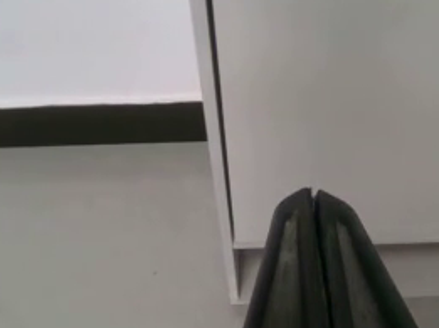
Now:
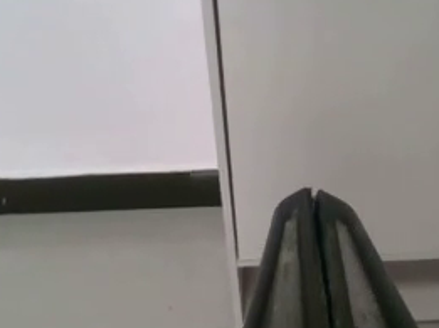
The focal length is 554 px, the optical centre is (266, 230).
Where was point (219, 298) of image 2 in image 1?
[210, 263]
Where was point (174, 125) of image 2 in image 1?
[152, 48]
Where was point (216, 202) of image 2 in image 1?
[206, 139]
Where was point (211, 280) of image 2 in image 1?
[200, 239]
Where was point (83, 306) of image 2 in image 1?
[52, 271]
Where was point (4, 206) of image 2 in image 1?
out of view
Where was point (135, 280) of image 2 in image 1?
[112, 237]
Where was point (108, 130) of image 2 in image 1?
[70, 54]
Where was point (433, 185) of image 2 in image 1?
out of view
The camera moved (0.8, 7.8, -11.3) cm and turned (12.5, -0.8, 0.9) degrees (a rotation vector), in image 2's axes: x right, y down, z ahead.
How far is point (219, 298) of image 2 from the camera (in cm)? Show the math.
Same point in image 1: (210, 263)
Lens distortion: small
Corrected for the turn = (210, 263) rotated by (-12.5, 0.8, -0.9) degrees = (217, 389)
Parallax in y = 389 - 298 = 91 px
Pixels from centre = 389 - 230 = 159 px
Depth = (focal length * move down - pixels from centre * move ahead) / parallax = (554 * 7.8 - 159 * (-11.3)) / 91 = (4321.2 - (-1796.7)) / 91 = 6117.9 / 91 = 67.2 cm
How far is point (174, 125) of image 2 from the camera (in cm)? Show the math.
Same point in image 1: (152, 48)
Lens distortion: small
Corrected for the turn = (152, 48) rotated by (-12.5, 0.8, -0.9) degrees = (163, 177)
Parallax in y = 177 - 125 = 52 px
Pixels from centre = 177 - 230 = -53 px
Depth = (focal length * move down - pixels from centre * move ahead) / parallax = (554 * 7.8 - (-53) * (-11.3)) / 52 = (4321.2 - 598.9) / 52 = 3722.3 / 52 = 71.6 cm
